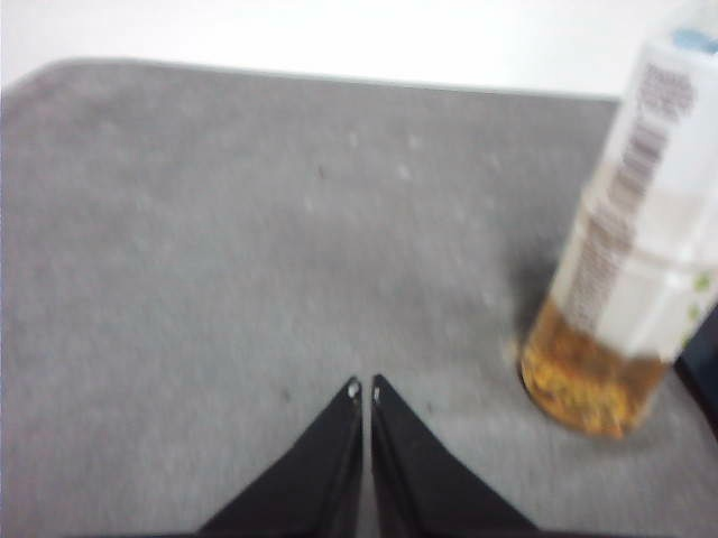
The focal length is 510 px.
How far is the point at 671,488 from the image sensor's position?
233 millimetres

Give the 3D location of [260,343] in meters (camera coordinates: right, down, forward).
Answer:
(-0.060, 0.042, 0.288)

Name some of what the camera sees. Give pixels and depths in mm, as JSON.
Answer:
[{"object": "jasmine bottle", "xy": [628, 270], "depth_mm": 200}]

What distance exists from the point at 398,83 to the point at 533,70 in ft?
0.59

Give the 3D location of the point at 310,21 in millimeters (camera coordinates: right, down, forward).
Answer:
(-72, -311, 640)

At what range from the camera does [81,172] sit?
435mm

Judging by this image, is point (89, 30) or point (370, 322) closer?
point (370, 322)

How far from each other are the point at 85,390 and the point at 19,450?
0.04 metres

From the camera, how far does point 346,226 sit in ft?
1.29

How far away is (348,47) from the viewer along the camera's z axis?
0.66m

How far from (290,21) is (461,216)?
386mm

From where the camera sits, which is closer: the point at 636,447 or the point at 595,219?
the point at 595,219

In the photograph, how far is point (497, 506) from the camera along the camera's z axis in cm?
7.1

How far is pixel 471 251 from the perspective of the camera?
14.93 inches

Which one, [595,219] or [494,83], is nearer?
[595,219]

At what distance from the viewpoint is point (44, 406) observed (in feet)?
0.80

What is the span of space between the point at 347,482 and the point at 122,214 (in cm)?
35.4

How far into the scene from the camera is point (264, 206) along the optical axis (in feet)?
1.35
